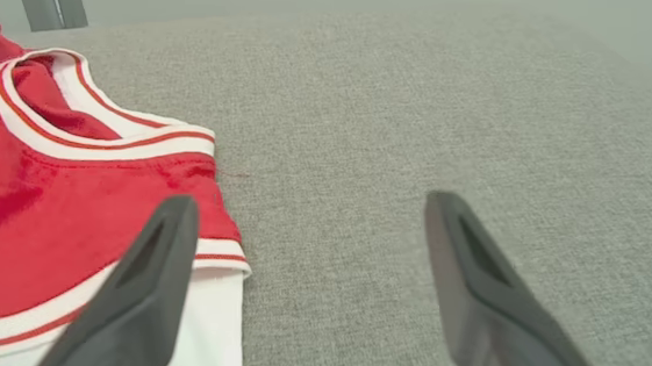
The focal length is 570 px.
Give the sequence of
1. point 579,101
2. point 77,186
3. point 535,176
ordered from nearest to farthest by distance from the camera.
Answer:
point 77,186 → point 535,176 → point 579,101

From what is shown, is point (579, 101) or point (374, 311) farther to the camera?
point (579, 101)

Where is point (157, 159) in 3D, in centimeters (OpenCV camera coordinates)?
(-7.8, -1.1, 26.0)

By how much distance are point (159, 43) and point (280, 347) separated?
266 mm

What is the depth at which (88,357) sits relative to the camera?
7.3 cm

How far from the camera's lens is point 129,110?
30.2 cm

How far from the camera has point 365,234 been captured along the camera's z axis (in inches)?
9.85

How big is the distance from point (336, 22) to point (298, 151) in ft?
0.563

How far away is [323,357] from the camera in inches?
8.10

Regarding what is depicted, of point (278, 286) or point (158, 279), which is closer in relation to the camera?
point (158, 279)

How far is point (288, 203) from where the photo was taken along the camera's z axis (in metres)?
0.263

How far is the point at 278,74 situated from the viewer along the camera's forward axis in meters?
0.358

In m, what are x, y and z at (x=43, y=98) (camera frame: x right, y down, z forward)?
(-0.147, -0.044, 0.287)

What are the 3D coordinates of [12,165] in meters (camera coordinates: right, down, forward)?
(-0.140, -0.008, 0.245)

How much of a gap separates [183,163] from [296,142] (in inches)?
2.56

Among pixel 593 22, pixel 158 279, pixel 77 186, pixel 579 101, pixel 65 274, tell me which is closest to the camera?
pixel 158 279

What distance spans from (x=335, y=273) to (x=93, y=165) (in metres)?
0.122

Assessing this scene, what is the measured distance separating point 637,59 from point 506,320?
3.265ft

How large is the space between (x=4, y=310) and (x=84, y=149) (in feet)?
0.304

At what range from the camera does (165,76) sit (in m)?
0.350

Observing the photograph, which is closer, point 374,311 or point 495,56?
point 374,311

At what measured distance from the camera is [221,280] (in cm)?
22.4

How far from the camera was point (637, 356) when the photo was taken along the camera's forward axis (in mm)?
215
